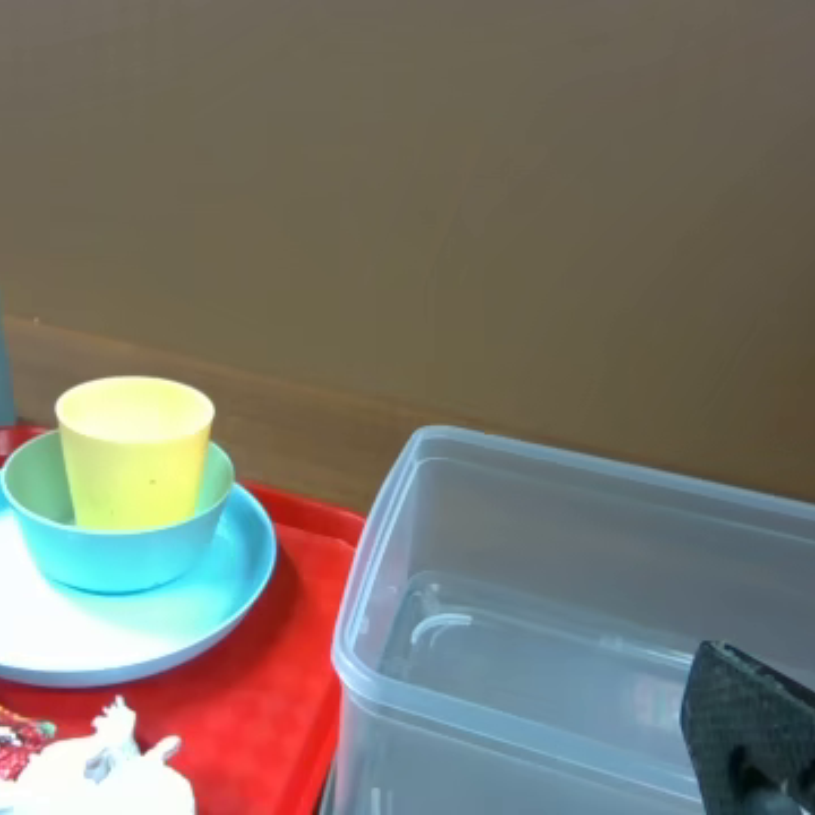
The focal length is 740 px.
Please report the distance between the lens and the cup seen at [136, 419]. A rough figure will do. Spell it out.
thirty-seven centimetres
Do we move right or left to line up with the bowl seen at [109, 562]?
left
is the cup seen at [136, 419] on the gripper's right side
Return a boolean.
false
